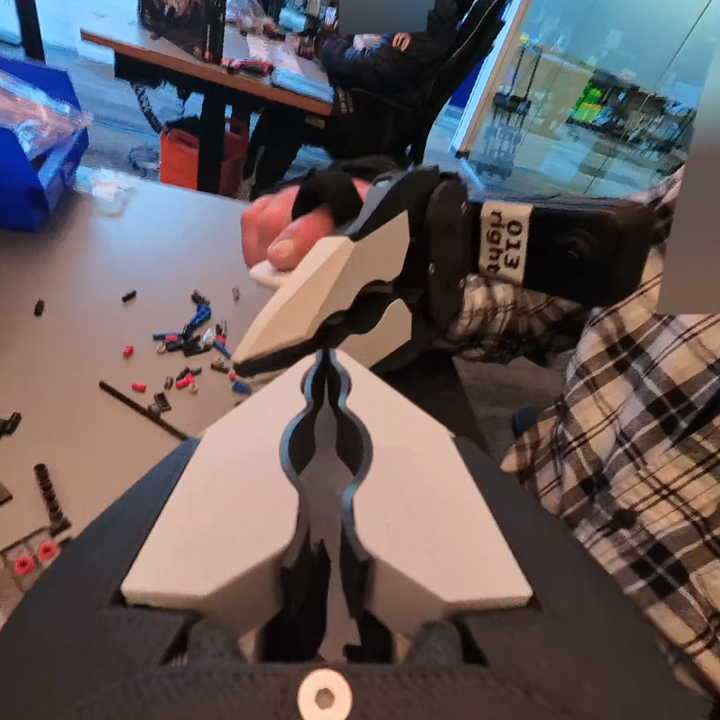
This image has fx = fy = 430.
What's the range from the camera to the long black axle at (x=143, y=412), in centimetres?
Around 30.7 cm
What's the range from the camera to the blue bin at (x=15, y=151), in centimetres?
Around 37.7 cm
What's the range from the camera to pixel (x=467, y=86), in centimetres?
Around 466.0 cm
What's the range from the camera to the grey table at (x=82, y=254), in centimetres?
Around 42.9 cm
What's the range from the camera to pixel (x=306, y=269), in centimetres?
Around 16.4 cm
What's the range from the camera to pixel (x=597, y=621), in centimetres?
Around 6.0 cm
